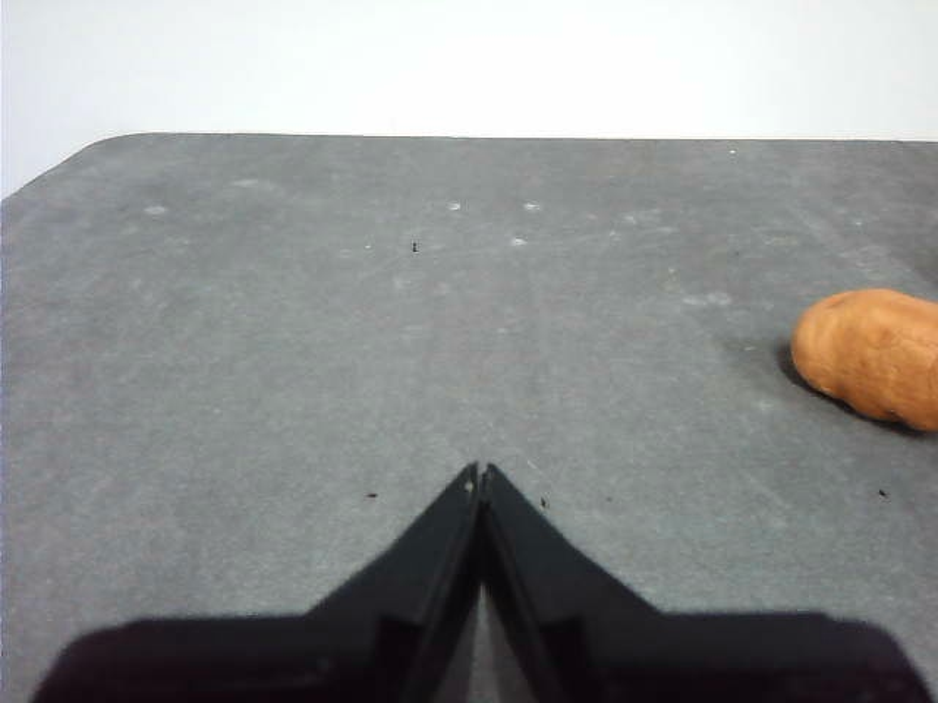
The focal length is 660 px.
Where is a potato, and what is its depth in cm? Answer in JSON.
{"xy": [869, 358], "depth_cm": 30.7}
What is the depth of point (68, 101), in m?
0.693
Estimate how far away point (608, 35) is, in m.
0.675
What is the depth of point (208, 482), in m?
0.282
